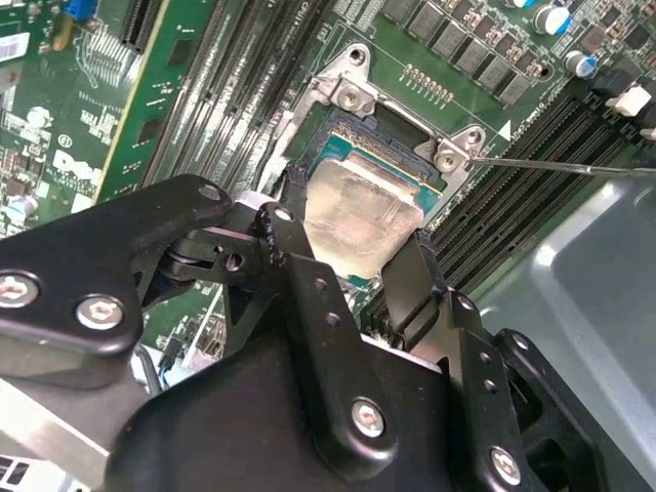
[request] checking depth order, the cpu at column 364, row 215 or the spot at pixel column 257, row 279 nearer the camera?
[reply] spot at pixel column 257, row 279
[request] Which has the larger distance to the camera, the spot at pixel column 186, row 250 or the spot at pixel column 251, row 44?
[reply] spot at pixel column 251, row 44
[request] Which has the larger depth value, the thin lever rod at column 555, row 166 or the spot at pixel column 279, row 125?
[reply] spot at pixel column 279, row 125
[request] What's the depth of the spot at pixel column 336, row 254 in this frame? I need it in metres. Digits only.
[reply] 0.154
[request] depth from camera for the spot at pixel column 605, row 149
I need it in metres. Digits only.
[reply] 0.161
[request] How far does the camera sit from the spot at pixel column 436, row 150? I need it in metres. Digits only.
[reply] 0.162
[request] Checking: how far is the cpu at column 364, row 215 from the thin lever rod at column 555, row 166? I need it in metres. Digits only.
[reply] 0.062
